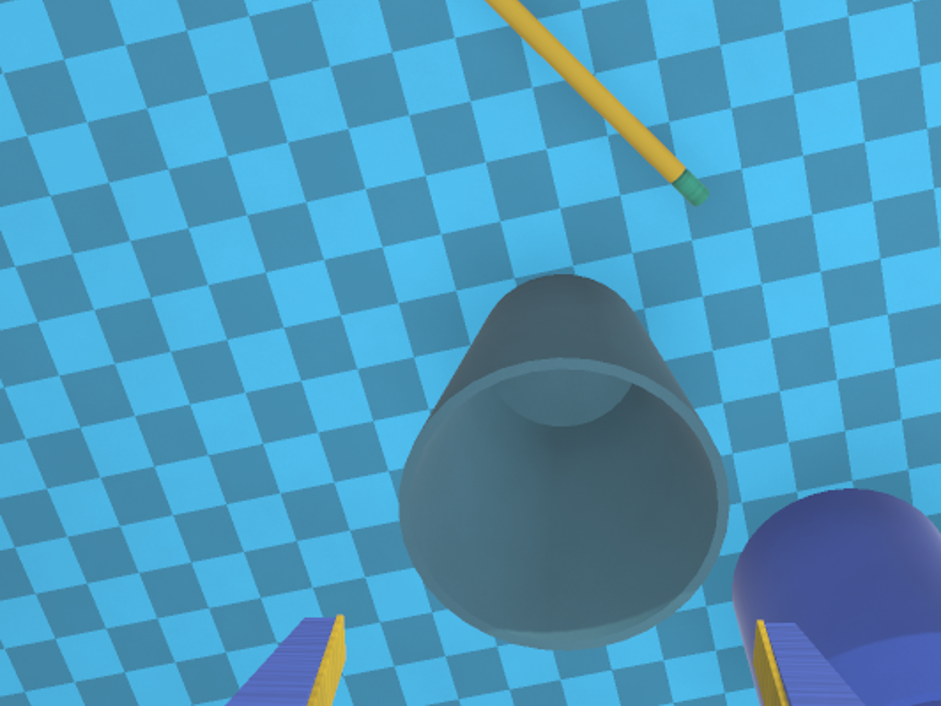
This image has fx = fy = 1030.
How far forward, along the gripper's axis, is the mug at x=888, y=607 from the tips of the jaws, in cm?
14.4
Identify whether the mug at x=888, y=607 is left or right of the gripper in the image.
right
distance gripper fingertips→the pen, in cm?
21.8
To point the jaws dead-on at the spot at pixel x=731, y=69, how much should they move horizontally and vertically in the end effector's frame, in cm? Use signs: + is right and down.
[5.8, -6.0]
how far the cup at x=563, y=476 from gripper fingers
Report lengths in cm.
19.6
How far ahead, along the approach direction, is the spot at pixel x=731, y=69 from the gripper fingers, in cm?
21.7
